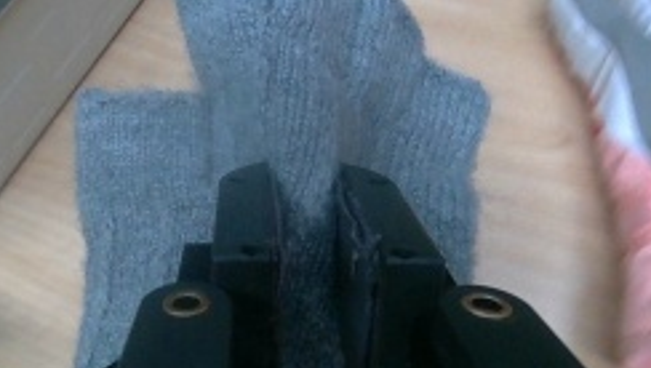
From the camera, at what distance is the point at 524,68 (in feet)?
0.942

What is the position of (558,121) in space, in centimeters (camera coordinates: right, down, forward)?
(10.1, -2.8, 27.2)

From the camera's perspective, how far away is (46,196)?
0.254 m

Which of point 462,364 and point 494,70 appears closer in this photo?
point 462,364

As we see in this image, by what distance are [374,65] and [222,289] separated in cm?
6.7

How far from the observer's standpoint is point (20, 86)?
0.784 ft

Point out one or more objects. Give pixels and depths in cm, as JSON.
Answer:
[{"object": "grey knitted glove", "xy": [294, 44], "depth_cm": 11.0}]

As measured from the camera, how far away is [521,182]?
0.842 feet

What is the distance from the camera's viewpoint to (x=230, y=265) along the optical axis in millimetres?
71

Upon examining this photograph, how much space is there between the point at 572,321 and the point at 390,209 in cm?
16.8

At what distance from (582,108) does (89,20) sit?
0.232m

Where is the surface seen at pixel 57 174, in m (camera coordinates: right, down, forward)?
(-0.126, -0.004, 0.259)

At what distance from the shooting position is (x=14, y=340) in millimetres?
221

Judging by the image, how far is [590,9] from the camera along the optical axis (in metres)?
0.271

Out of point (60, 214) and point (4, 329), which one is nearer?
point (4, 329)

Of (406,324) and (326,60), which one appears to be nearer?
(406,324)

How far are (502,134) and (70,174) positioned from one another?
0.648 ft

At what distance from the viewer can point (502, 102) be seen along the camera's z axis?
0.910 ft
